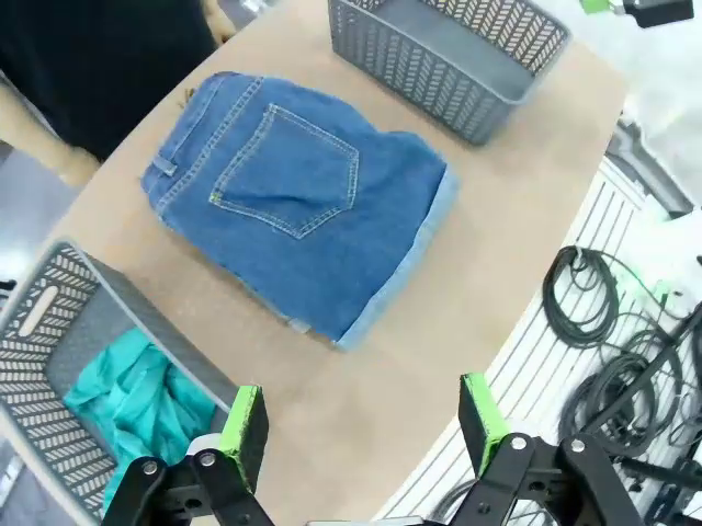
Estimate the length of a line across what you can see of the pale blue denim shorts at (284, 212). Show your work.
Physical size ≈ 21.3 cm
Opposite edges: (242, 281), (350, 106)
Size in the image = √((350 − 242)² + (281 − 106)²) = 206 px
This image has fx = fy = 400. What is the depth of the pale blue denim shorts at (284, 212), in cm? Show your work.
Depth = focal length × physical size ÷ size in the image = 400 × 21.3 ÷ 206 = 41.4 cm
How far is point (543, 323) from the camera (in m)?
0.622
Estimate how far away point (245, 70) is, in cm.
53.8
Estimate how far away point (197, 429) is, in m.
0.395
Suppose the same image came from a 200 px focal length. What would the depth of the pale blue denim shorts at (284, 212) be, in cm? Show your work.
Depth = focal length × physical size ÷ size in the image = 200 × 21.3 ÷ 206 = 20.7 cm
